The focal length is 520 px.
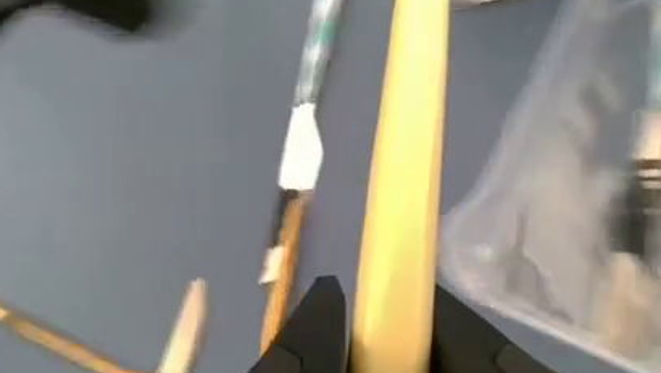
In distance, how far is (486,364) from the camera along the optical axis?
6.8 cm

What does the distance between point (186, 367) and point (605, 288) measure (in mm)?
233

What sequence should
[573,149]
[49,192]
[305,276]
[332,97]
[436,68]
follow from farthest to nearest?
[49,192]
[332,97]
[305,276]
[573,149]
[436,68]

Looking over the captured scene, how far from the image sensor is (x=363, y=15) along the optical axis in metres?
0.34

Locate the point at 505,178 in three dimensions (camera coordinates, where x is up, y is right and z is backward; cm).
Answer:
(0.4, 9.2, -27.6)

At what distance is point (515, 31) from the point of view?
300 millimetres

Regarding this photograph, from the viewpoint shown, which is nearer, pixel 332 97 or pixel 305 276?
pixel 305 276

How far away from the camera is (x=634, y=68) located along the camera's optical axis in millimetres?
270

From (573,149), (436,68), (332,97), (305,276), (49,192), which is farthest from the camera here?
(49,192)

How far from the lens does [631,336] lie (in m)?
0.23

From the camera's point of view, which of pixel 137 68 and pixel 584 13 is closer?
pixel 584 13

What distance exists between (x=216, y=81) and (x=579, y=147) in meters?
0.23

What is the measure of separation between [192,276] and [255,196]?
6.4 cm

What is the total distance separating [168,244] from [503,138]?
21.5 centimetres

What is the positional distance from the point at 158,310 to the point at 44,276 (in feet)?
0.35

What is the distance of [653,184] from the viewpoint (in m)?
0.23

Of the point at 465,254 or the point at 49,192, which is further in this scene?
the point at 49,192

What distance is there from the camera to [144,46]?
1.311 feet

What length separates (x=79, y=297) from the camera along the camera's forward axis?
35.0cm

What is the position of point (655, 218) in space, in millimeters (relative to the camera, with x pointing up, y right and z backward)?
(-15, 152, -243)

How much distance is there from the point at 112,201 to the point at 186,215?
65 mm

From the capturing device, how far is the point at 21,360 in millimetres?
352

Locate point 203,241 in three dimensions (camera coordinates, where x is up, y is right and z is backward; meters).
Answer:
(-0.035, -0.080, -0.329)
